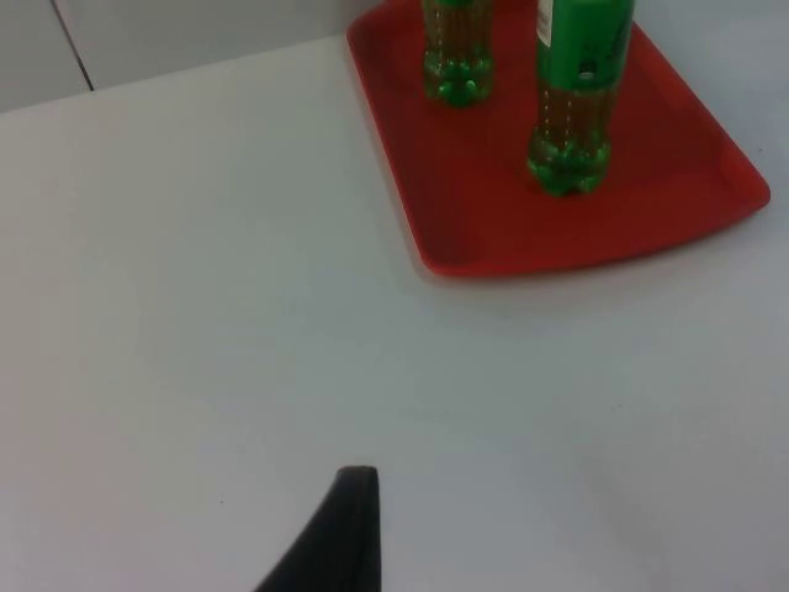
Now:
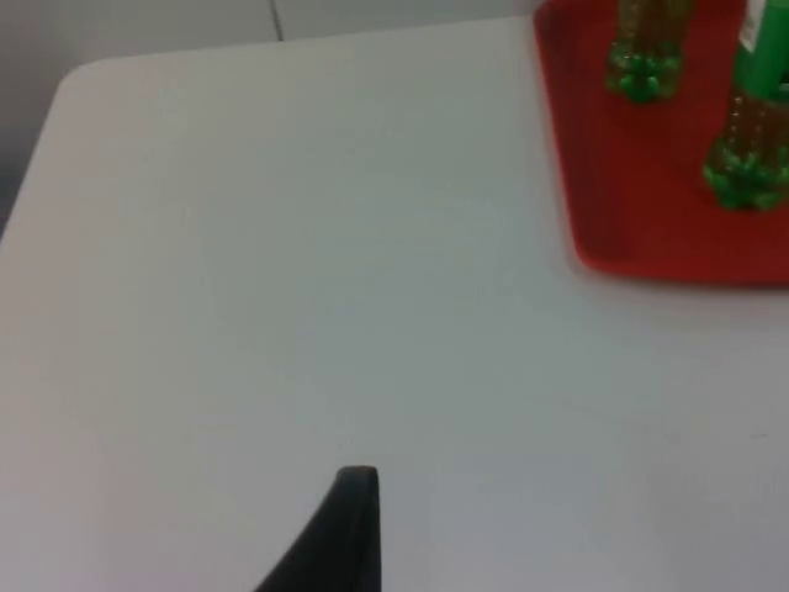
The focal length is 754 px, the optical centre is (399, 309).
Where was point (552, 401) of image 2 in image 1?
[425, 412]
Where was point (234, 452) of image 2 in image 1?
[103, 533]
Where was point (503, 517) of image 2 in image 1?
[395, 539]
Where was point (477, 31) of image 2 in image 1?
[293, 55]
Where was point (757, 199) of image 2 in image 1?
[580, 183]
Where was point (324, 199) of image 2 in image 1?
[162, 247]
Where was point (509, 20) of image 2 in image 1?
[325, 41]
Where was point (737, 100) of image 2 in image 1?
[545, 94]
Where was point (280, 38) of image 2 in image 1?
[91, 88]
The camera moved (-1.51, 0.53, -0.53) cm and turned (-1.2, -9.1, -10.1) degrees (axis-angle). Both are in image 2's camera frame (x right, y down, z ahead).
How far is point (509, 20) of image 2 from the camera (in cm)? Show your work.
Match in image 1: (325, 41)
Lens distortion: small
Without the rotation = (325, 41) rotated by (1.2, 9.1, 10.1) degrees = (494, 24)
Shift in x = 494 - 509 = -15 px
Pixels from centre = 494 - 399 = 95 px
Depth = (focal length * move right - pixels from centre * move ahead) / shift = (754 * (-1.51) - 95 * (-0.53)) / (-15) = (-1138.54 - (-50.35)) / (-15) = -1088.19 / (-15) = 72.5 cm
